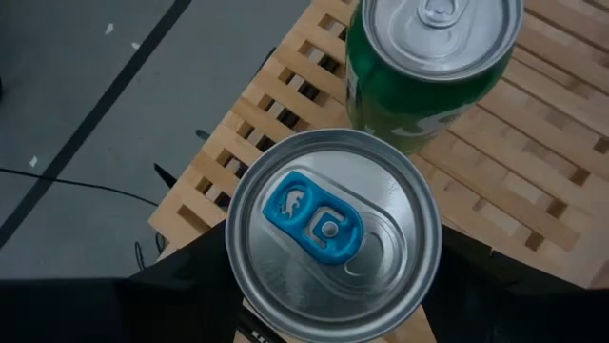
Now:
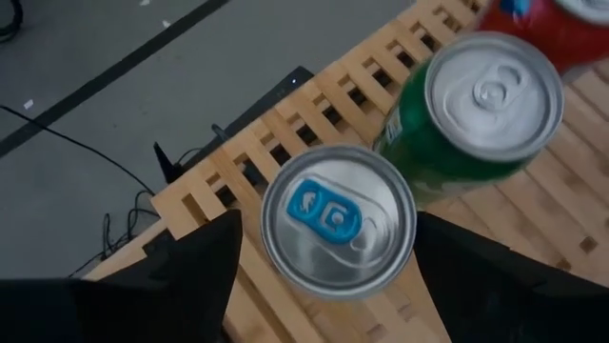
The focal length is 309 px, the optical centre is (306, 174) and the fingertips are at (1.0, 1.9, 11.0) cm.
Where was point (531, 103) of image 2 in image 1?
[485, 1]
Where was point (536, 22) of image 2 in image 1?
out of view
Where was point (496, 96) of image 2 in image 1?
[444, 10]
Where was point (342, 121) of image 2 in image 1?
[320, 94]
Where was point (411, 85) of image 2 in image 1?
[353, 28]
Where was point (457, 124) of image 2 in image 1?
[411, 54]
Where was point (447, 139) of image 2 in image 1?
[407, 74]
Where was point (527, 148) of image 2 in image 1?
[497, 51]
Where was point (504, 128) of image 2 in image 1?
[464, 40]
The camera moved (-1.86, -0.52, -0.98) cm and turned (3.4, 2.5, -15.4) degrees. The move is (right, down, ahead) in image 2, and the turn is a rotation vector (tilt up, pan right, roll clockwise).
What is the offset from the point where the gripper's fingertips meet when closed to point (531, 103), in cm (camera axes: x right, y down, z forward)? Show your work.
In image 1: (485, 1)
Lens distortion: small
Without the rotation = (485, 1) rotated by (-3.4, -2.5, 15.4) degrees = (498, 77)
Parallax in x = 498 - 531 = -33 px
Pixels from centre = 498 - 306 = 192 px
Depth = (focal length * move right - pixels from centre * move ahead) / parallax = (309 * (-1.86) - 192 * (-0.98)) / (-33) = (-574.74 - (-188.16)) / (-33) = -386.58 / (-33) = 11.7 cm
Right of the camera = (x - centre x) * depth / focal length = (531 - 306) * 11.7 / 309 = 8.5 cm
Down from the camera = (y - centre y) * depth / focal length = (103 - 174) * 11.7 / 309 = -2.7 cm
Offset = (right, down, depth) - fingertips = (8.5, -2.7, 11.7) - (1.0, 1.9, 11.0) = (7.5, -4.6, 0.7) cm
Between the fingers? no
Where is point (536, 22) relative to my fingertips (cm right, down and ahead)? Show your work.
In image 1: out of view, so can't triangulate
Depth by eye: about 13.7 cm
Right of the camera = (x - centre x) * depth / focal length = (536 - 306) * 13.7 / 309 = 10.2 cm
Down from the camera = (y - centre y) * depth / focal length = (22 - 174) * 13.7 / 309 = -6.7 cm
Offset = (right, down, depth) - fingertips = (10.2, -6.7, 13.7) - (1.0, 1.9, 11.0) = (9.2, -8.6, 2.7) cm
Between the fingers? no
